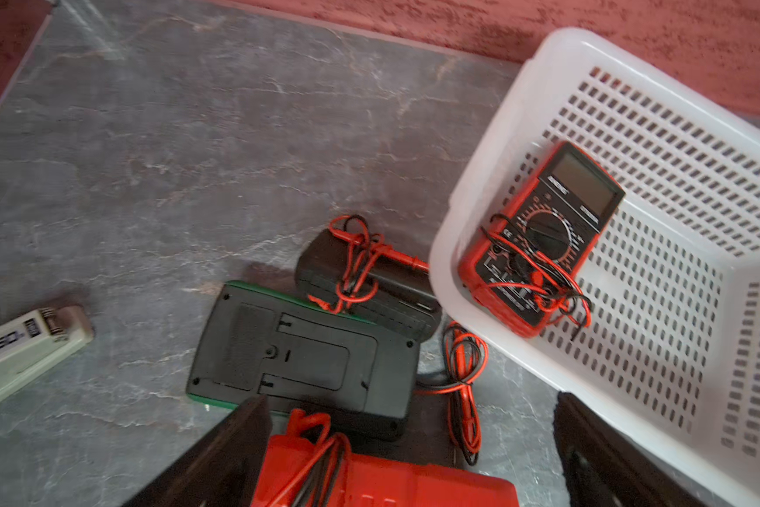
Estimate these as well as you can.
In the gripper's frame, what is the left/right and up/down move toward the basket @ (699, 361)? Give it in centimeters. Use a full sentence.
Move the gripper 29.4 centimetres to the right and 14.7 centimetres down.

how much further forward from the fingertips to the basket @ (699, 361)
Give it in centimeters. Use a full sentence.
The gripper's remaining advance to be level with the basket @ (699, 361) is 15.2 centimetres.

